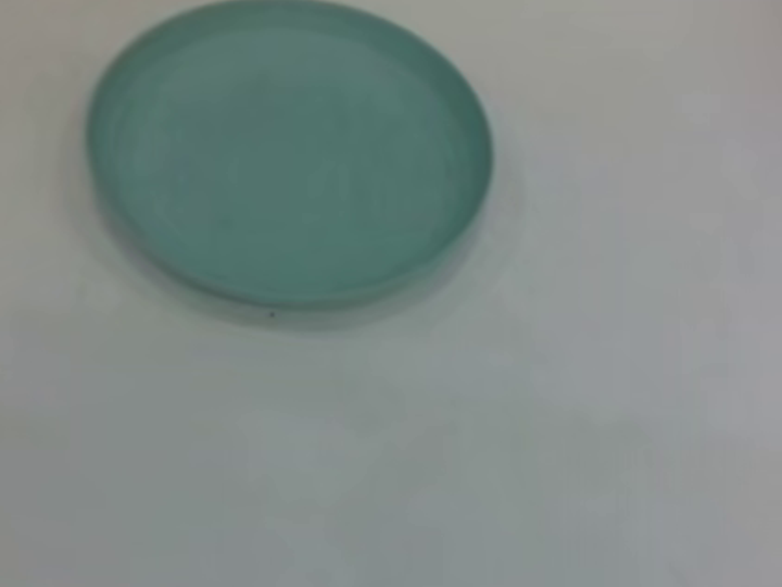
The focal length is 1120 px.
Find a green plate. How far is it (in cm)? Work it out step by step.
Position in the image: (290, 150)
Opposite edges: (88, 117), (487, 189)
Apparent size = sqrt((487 - 88)^2 + (189 - 117)^2) = 405 px
True size: about 20.6 cm
Distance from the camera = focal length * true size / apparent size = 1120 * 20.6 / 405 = 57.0 cm
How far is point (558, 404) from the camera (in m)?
0.522
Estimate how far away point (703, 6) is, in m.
0.696
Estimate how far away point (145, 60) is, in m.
0.600
